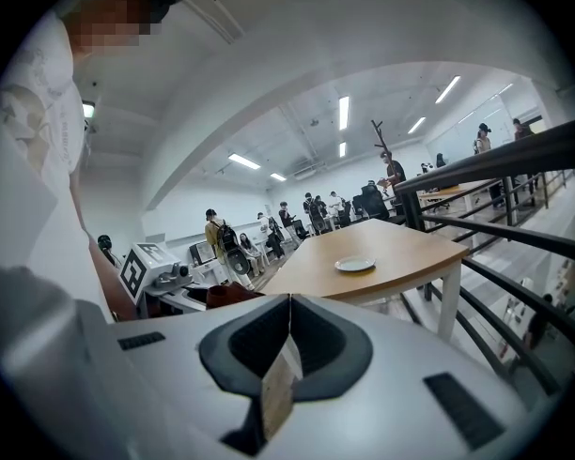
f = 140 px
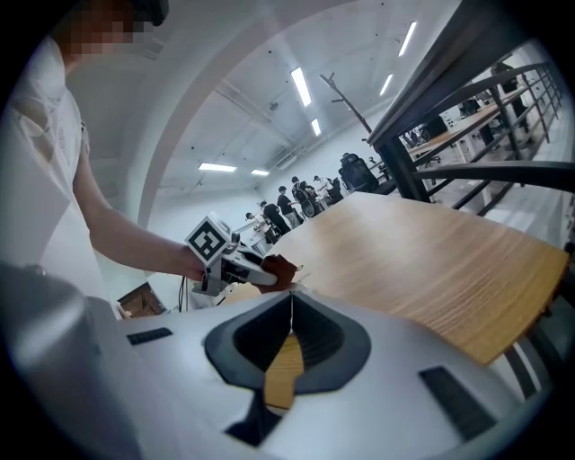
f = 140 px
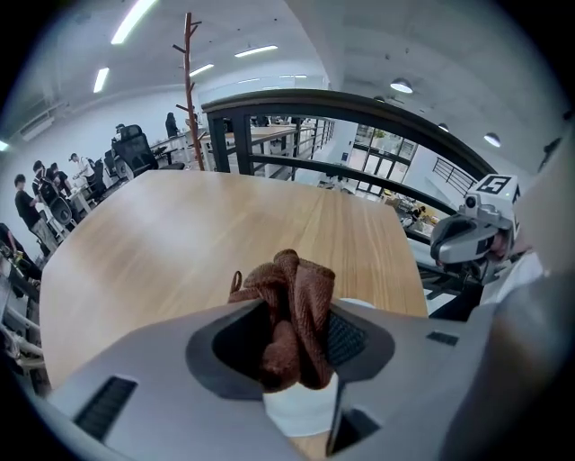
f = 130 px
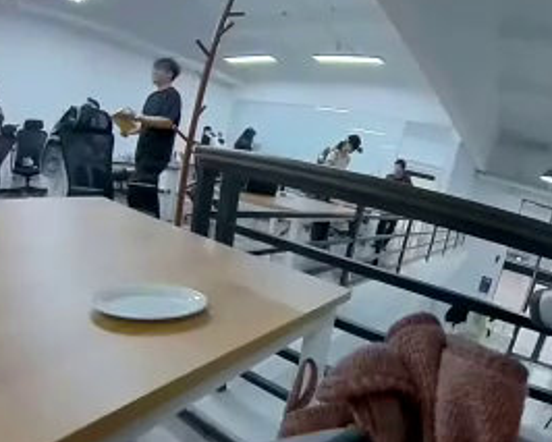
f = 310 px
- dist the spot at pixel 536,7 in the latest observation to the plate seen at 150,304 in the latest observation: 4.0 metres
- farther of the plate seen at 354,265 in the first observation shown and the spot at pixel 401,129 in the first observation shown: the spot at pixel 401,129 in the first observation shown
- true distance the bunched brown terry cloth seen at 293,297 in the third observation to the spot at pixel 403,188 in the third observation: 0.6 metres
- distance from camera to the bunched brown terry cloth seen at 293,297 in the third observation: 0.1 metres
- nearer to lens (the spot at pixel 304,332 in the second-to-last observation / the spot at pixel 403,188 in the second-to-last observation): the spot at pixel 304,332 in the second-to-last observation
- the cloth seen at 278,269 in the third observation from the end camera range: 0.3 metres
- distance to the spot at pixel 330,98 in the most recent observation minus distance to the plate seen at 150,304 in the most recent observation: 5.0 metres
